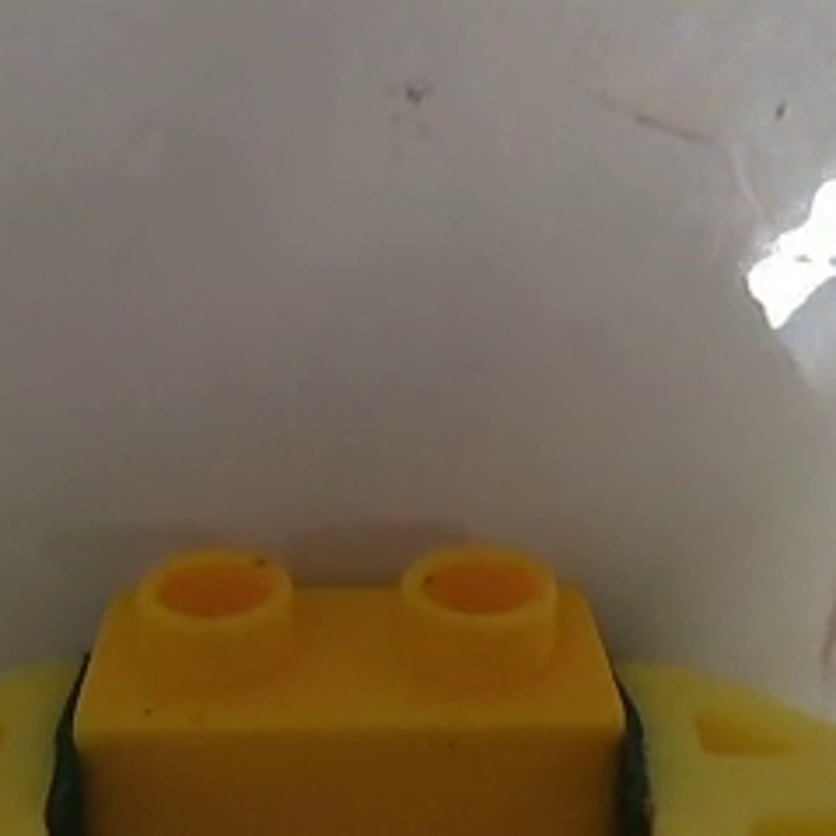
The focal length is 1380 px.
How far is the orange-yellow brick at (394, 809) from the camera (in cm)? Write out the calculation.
Actual span ≈ 3.0 cm
Opposite edges: (82, 809), (641, 809)
Apparent span = 641 − 82 = 559 px
Depth = focal length × actual span / apparent span = 1380 × 3.0 / 559 = 7.4 cm
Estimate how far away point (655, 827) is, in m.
0.07
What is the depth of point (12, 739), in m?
0.08
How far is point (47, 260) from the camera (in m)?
0.09
